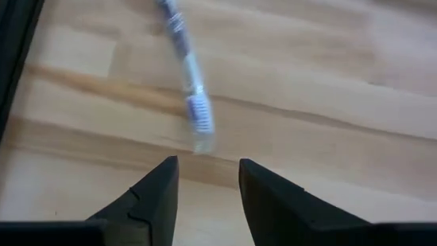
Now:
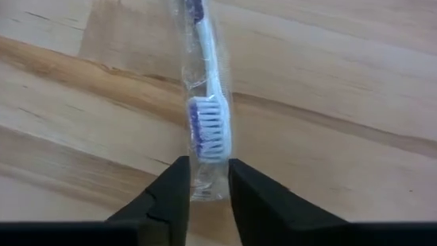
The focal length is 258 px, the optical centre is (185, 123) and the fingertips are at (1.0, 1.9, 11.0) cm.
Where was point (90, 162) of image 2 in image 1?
[123, 143]
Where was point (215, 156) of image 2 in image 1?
[205, 127]
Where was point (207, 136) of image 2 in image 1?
[199, 116]
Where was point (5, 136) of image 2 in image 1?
[62, 131]
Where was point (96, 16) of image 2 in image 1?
[118, 53]
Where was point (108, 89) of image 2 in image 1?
[130, 97]
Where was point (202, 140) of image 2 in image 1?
[196, 118]
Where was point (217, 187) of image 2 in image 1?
[205, 146]
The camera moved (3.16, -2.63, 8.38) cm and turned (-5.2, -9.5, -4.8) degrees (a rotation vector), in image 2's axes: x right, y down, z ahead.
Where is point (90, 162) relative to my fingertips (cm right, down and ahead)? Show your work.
Same point in image 1: (123, 143)
Lens distortion: small
Corrected for the turn = (123, 143) rotated by (5.2, 9.5, 4.8) degrees = (167, 116)
Disparity in x = 167 - 90 = 77 px
Pixels from centre = 167 - 185 = -18 px
Depth = (focal length * move right - pixels from centre * move ahead) / disparity = (258 * 3.16 - (-18) * 8.38) / 77 = (815.28 - (-150.84)) / 77 = 966.12 / 77 = 12.5 cm
Right of the camera = (x - centre x) * depth / focal length = (90 - 185) * 12.5 / 258 = -4.6 cm
Down from the camera = (y - centre y) * depth / focal length = (162 - 123) * 12.5 / 258 = 1.9 cm
Offset = (right, down, depth) - fingertips = (-4.6, 1.9, 12.5) - (1.0, 1.9, 11.0) = (-5.6, 0.0, 1.5) cm
Is that point where the fingertips would close? no
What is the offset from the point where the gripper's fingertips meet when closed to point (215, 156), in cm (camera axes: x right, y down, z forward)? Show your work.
Same point in image 1: (205, 127)
Lens distortion: small
Corrected for the turn = (205, 127) rotated by (5.2, 9.5, 4.8) degrees = (250, 107)
Disparity in y = 107 - 156 = -49 px
Pixels from centre = 107 - 123 = -16 px
Depth = (focal length * move down - pixels from centre * move ahead) / disparity = (258 * (-2.63) - (-16) * 8.38) / (-49) = (-678.54 - (-134.08)) / (-49) = -544.46 / (-49) = 11.1 cm
Right of the camera = (x - centre x) * depth / focal length = (215 - 185) * 11.1 / 258 = 1.3 cm
Down from the camera = (y - centre y) * depth / focal length = (156 - 123) * 11.1 / 258 = 1.4 cm
Offset = (right, down, depth) - fingertips = (1.3, 1.4, 11.1) - (1.0, 1.9, 11.0) = (0.3, -0.5, 0.1) cm
Is that point where the fingertips would close? yes
